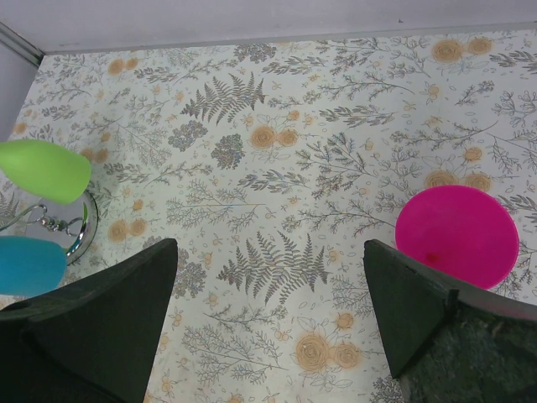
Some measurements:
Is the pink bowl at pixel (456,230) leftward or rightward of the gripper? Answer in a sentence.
In this image, the pink bowl at pixel (456,230) sits on the gripper's right.

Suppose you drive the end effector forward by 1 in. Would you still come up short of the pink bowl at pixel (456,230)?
yes

